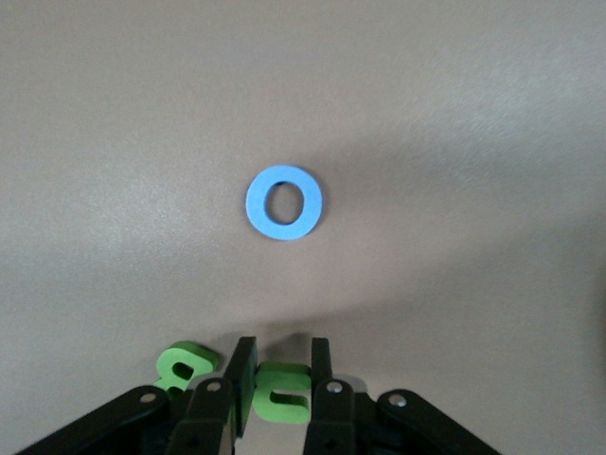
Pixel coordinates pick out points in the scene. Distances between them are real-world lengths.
Between the point at (13, 277) and the point at (347, 442), what's the distance?
Answer: around 17.4cm
Estimate the distance between the camera and the point at (275, 76).
Answer: around 16.0cm
is the point at (13, 277) closer than 30cm to the camera
Answer: yes
Can you estimate how far the point at (525, 200) is from the point at (172, 69)?
Answer: around 16.7cm
